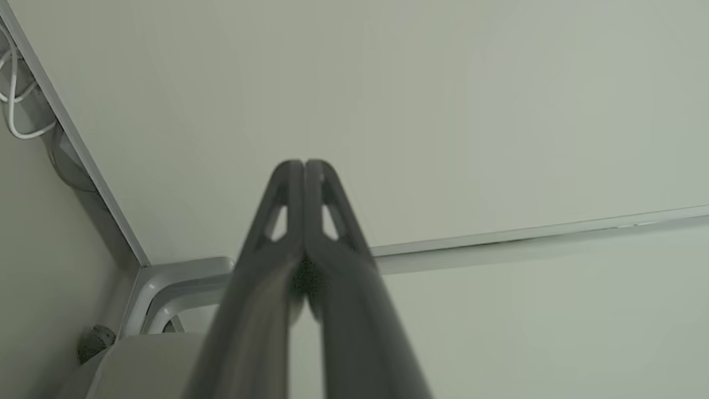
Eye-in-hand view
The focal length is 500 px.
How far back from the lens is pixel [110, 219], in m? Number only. 0.953
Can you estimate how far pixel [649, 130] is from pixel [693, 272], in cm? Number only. 34.2
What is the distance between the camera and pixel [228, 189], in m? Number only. 0.832
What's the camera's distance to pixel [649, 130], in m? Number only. 0.782
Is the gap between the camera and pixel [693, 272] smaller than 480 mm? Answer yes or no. No
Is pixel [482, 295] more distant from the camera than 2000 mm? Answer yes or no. No
